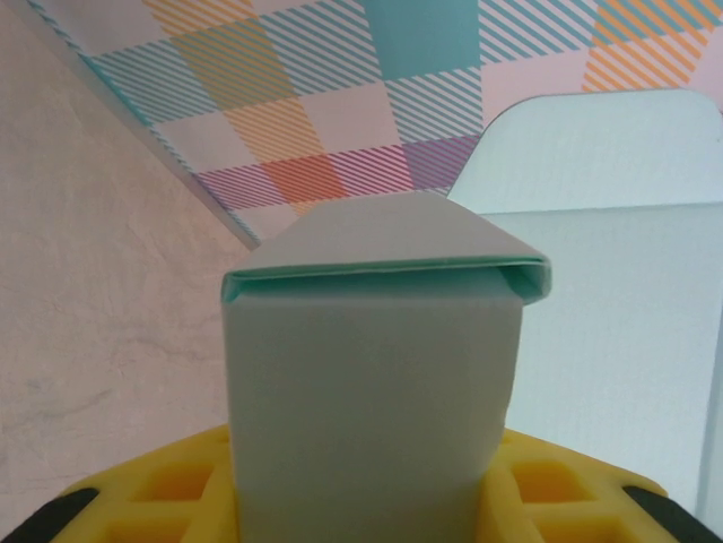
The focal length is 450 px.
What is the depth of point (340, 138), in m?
0.49
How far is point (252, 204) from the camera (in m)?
0.62
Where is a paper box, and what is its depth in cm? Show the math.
Pixel: (373, 319)
Edge pixels: (227, 368), (513, 368)
Apparent size = 513 - 227 = 286 px
True size: about 3.9 cm
Distance = focal length * true size / apparent size = 450 * 3.9 / 286 = 6.1 cm
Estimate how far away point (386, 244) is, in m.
0.07
